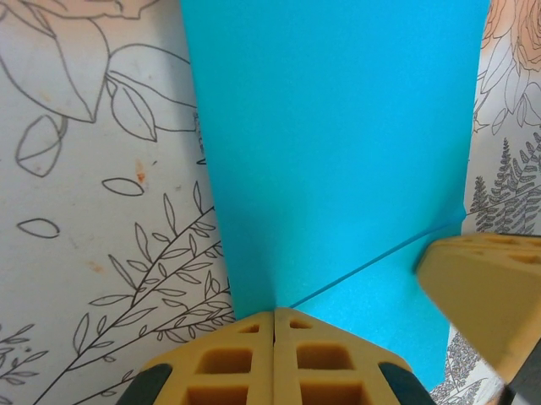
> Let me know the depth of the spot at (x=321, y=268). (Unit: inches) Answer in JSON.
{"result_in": 3.8}
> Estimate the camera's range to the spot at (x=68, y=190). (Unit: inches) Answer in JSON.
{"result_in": 2.3}
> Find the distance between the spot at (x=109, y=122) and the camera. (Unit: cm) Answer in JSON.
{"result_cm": 5.9}
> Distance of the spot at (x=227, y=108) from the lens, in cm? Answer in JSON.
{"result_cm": 6.8}
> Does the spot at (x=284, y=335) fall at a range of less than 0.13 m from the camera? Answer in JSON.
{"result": true}
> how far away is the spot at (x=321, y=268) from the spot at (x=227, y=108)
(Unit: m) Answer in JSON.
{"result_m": 0.054}
